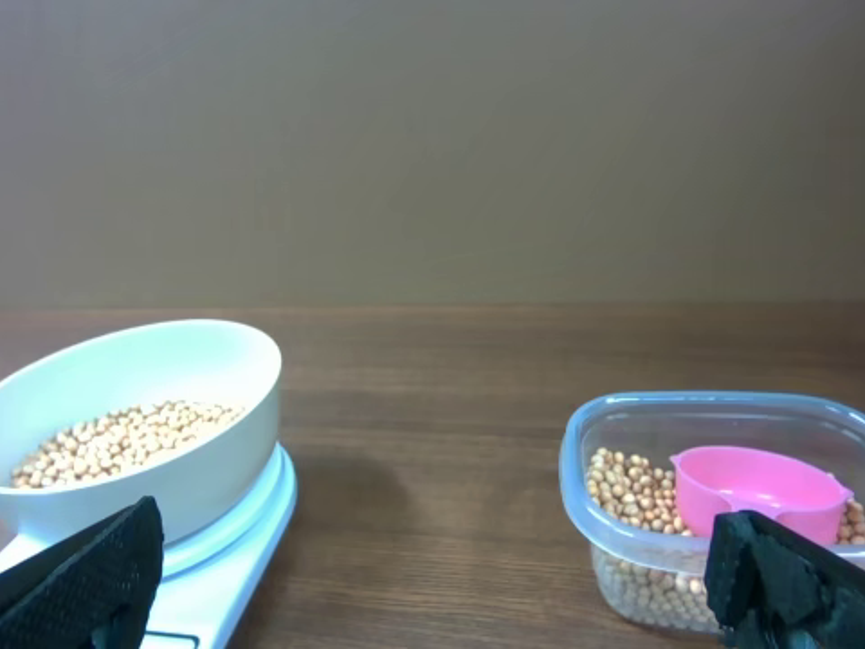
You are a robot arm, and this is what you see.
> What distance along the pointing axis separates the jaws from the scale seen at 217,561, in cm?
approx. 15.2 cm
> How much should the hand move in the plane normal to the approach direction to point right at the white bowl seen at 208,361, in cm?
16.2 cm to the left, 11.6 cm down
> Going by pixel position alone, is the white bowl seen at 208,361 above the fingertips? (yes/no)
yes
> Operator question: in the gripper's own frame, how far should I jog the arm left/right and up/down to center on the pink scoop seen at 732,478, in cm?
15.1 cm to the right, 13.0 cm down
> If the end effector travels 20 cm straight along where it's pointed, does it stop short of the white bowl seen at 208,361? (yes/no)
yes
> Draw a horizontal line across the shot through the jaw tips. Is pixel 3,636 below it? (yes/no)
yes
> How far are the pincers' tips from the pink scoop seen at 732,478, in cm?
approx. 26.5 cm
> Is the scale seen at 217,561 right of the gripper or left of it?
left
